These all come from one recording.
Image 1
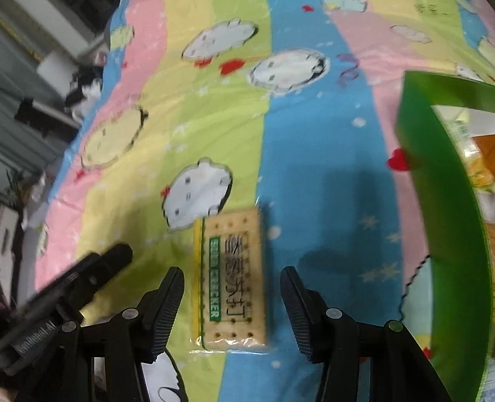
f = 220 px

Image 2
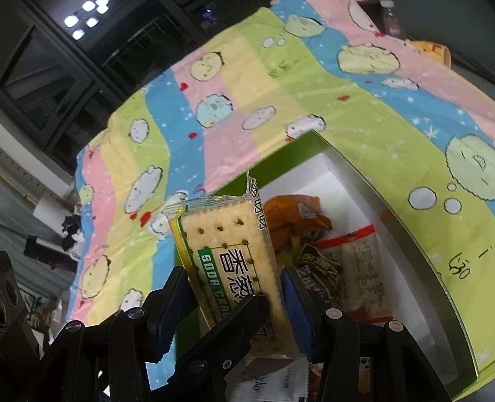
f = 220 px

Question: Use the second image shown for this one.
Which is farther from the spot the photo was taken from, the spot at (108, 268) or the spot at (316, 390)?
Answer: Depth comparison of the spot at (108, 268) and the spot at (316, 390): the farther is the spot at (108, 268).

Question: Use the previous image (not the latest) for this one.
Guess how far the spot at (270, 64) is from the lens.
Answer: The camera is separated from the spot at (270, 64) by 26.1 centimeters.

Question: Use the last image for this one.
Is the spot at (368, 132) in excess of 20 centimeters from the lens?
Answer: Yep

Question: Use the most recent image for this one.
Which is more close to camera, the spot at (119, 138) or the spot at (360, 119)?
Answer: Out of the spot at (119, 138) and the spot at (360, 119), closest to the camera is the spot at (360, 119).

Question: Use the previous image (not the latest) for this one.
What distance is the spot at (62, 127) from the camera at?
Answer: The distance between the lens and the spot at (62, 127) is 90.6 centimeters.

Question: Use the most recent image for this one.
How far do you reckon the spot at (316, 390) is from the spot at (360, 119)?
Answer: The real-world distance between the spot at (316, 390) and the spot at (360, 119) is approximately 35.2 centimeters.

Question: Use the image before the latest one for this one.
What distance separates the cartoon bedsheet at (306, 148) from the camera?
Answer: From the look of it, the cartoon bedsheet at (306, 148) is 18.8 centimeters from the camera.

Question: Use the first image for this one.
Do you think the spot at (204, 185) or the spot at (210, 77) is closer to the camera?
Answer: Of the spot at (210, 77) and the spot at (204, 185), the one nearer the lens is the spot at (204, 185).

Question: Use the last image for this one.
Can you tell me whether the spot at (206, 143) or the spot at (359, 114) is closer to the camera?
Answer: Between the spot at (206, 143) and the spot at (359, 114), the one that comes first in depth is the spot at (359, 114).

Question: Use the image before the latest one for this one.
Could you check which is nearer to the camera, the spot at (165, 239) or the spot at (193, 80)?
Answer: Comparing the spot at (165, 239) with the spot at (193, 80), the nearer to the camera is the spot at (165, 239).

